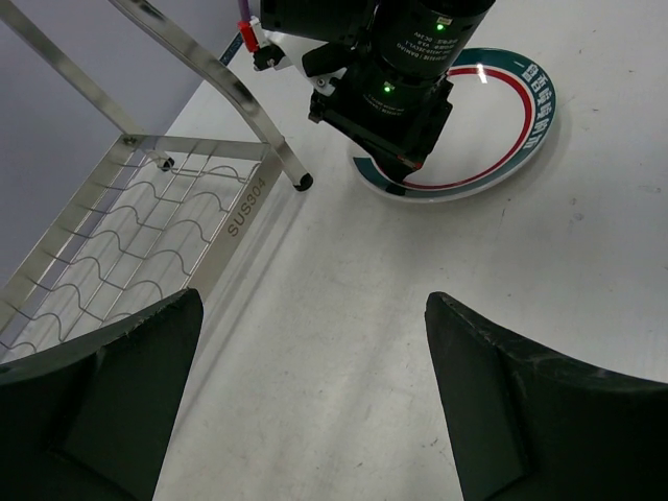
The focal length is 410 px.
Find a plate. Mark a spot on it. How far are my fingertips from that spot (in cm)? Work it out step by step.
Where the fingertips would meet: pixel (311, 300), depth ≈ 14.9 cm
Plate: pixel (504, 96), depth ≈ 40.6 cm
Forward = object depth - fingertip depth = 40.6 - 14.9 = 25.7 cm
Right of the fingertips ≈ 18.4 cm
Down from the fingertips ≈ -17.4 cm
Total distance = √(forward² + right² + down²) = √(25.7² + 18.4² + (-17.4)²) = 36.1 cm
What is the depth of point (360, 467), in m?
0.298
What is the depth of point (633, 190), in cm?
31.6
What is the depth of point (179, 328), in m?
0.131
